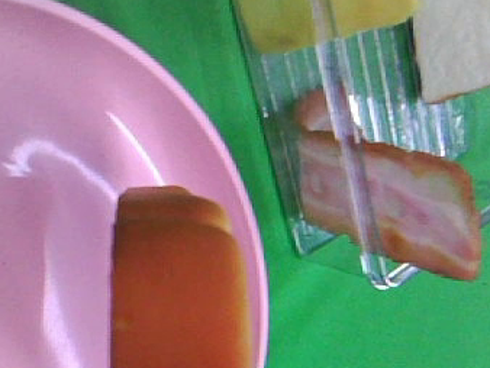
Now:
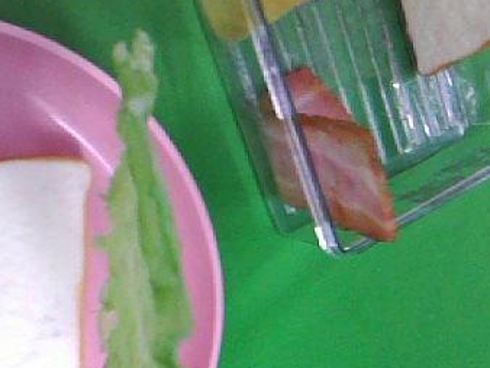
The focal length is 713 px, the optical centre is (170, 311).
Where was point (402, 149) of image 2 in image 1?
hidden
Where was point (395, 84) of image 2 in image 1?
[400, 109]
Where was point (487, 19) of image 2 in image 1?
out of view
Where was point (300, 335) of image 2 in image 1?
[308, 358]
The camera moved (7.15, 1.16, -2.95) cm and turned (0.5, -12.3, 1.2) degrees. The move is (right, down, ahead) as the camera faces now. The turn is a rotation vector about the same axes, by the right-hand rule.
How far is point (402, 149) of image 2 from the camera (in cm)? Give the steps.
Match in image 1: hidden, so can't triangulate
Depth ≈ 34.9 cm
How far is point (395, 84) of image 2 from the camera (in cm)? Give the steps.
Match in image 1: (400, 109)
Lens distortion: small
Without the rotation = (400, 109) rotated by (-0.5, 12.3, -1.2) degrees = (579, 89)
Parallax in x = 579 - 395 = 184 px
Pixels from centre = 579 - 170 = 409 px
Depth = (focal length * move right - pixels from centre * move ahead) / parallax = (713 * 7.15 - 409 * (-2.95)) / 184 = (5097.95 - (-1206.55)) / 184 = 6304.5 / 184 = 34.3 cm
